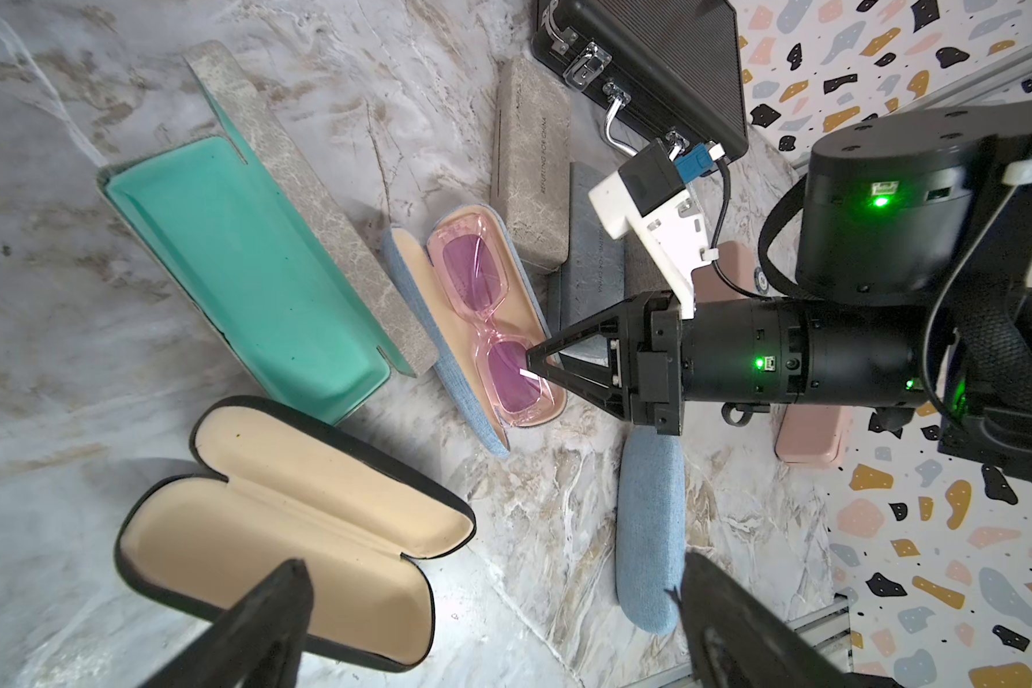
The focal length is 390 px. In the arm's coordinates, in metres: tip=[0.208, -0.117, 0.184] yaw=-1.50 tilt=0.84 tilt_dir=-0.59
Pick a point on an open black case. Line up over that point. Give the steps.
Open black case: at (295, 522)
Going straight down, the gripper lands at: (335, 485)
Gap right in the image ≈ -0.021 m
Gap up in the image ≈ -0.018 m
Image right, in the arm's axes = (cos(yaw), sin(yaw)) = (cos(-1.50), sin(-1.50)) = (0.071, -0.997)
Image up, in the arm's axes = (-sin(yaw), cos(yaw)) = (0.997, 0.071)
Move = gap right × image right + gap up × image up = -0.021 × (0.071, -0.997) + (-0.018) × (0.997, 0.071) = (-0.019, 0.020) m
Target = tip + move = (0.208, -0.117) + (-0.019, 0.020) = (0.189, -0.097) m
Length of the move = √((-0.019)² + 0.020²) = 0.028 m
Lined up before the move (within 0.02 m)? 0.028 ≥ 0.02, so no
